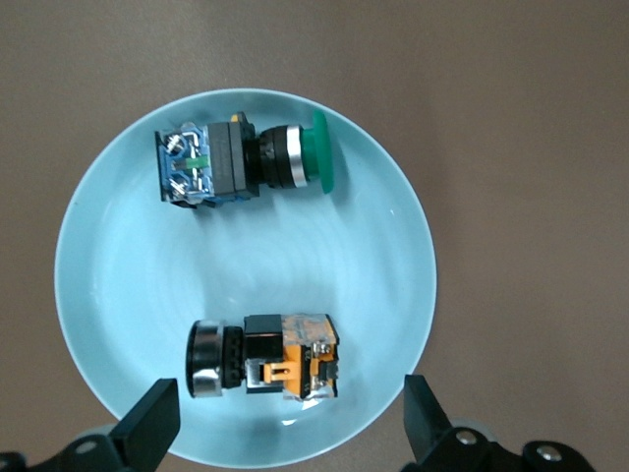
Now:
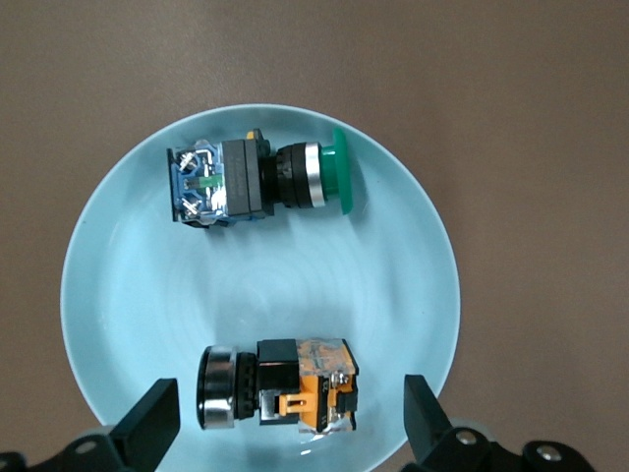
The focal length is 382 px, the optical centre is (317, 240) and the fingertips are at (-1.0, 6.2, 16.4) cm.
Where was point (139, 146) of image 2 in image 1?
[127, 129]
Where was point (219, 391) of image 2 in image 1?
[207, 361]
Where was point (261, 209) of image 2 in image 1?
[246, 189]
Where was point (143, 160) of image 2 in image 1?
[132, 144]
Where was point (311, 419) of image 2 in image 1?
[294, 386]
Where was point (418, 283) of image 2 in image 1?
[397, 261]
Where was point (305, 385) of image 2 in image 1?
[288, 355]
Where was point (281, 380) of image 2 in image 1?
[265, 350]
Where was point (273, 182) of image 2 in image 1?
[257, 163]
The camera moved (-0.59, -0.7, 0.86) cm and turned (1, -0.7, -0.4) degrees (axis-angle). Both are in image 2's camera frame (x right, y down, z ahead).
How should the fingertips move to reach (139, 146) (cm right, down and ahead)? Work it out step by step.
Match in image 1: (127, 129)
Lens distortion: small
With the camera's turn undone = (127, 129) rotated by (-1, 0.7, 0.4) degrees = (134, 136)
Disparity in y = 136 - 146 = -10 px
Pixels from centre = 136 - 240 = -104 px
Depth = (focal length · move down - pixels from centre · move ahead) / disparity = (382 · (-0.7) - (-104) · 0.86) / (-10) = (-267.4 - (-89.44)) / (-10) = -177.96 / (-10) = 17.8 cm
Right of the camera = (x - centre x) · depth / focal length = (139 - 317) · 17.8 / 382 = -8.3 cm
Down from the camera = (y - centre y) · depth / focal length = (146 - 240) · 17.8 / 382 = -4.4 cm
Offset = (right, down, depth) - fingertips = (-8.3, -4.4, 17.8) - (-1.0, 6.2, 16.4) = (-7.3, -10.6, 1.4) cm
Is that point where the fingertips would close? no
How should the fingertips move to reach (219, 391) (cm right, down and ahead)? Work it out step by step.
Match in image 1: (207, 361)
Lens distortion: small
With the camera's turn undone = (207, 361) rotated by (-1, 0.7, 0.4) degrees = (211, 367)
Disparity in y = 367 - 391 = -24 px
Pixels from centre = 367 - 240 = 127 px
Depth = (focal length · move down - pixels from centre · move ahead) / disparity = (382 · (-0.7) - 127 · 0.86) / (-24) = (-267.4 - 109.22) / (-24) = -376.62 / (-24) = 15.7 cm
Right of the camera = (x - centre x) · depth / focal length = (219 - 317) · 15.7 / 382 = -4.0 cm
Down from the camera = (y - centre y) · depth / focal length = (391 - 240) · 15.7 / 382 = 6.2 cm
Offset = (right, down, depth) - fingertips = (-4.0, 6.2, 15.7) - (-1.0, 6.2, 16.4) = (-3.0, 0.0, -0.7) cm
Is that point where the fingertips would close? maybe
